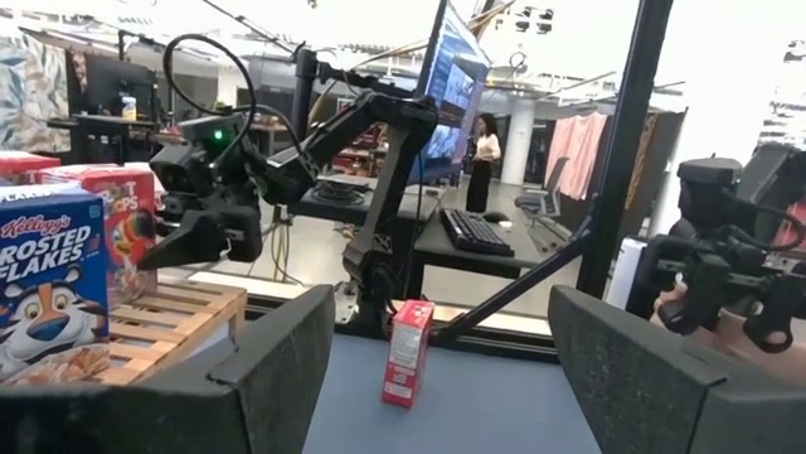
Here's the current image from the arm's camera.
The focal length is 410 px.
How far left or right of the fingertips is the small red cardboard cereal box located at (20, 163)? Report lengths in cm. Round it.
Best guess: 35cm to the left.
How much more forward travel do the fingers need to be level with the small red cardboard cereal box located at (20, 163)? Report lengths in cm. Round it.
About 25cm.
